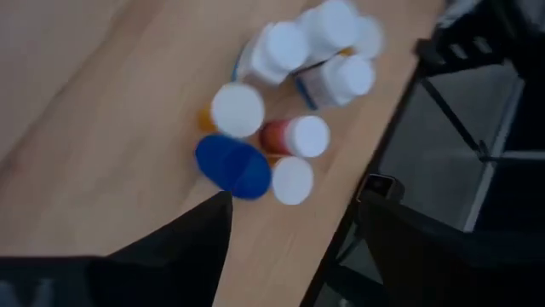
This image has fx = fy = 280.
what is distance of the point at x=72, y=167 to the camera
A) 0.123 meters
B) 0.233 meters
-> B
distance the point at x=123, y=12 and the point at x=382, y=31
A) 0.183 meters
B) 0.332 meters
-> B
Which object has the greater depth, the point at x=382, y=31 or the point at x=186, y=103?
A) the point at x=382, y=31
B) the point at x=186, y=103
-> A
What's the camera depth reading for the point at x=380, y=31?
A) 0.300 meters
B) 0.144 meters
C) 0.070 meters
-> A
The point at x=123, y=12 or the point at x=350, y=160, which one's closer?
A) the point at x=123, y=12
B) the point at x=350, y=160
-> A
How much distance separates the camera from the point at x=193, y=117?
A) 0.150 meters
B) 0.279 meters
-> B
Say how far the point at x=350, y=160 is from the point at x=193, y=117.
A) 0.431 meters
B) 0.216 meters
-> B
